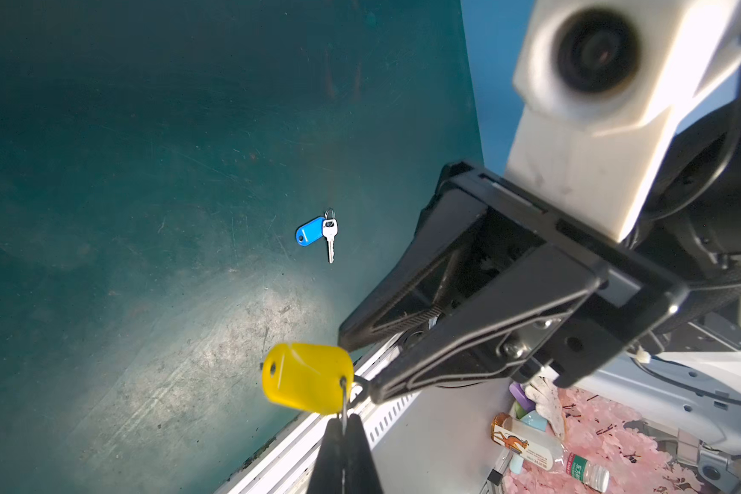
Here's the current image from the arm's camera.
- longest side of the yellow tag: 3.6 centimeters
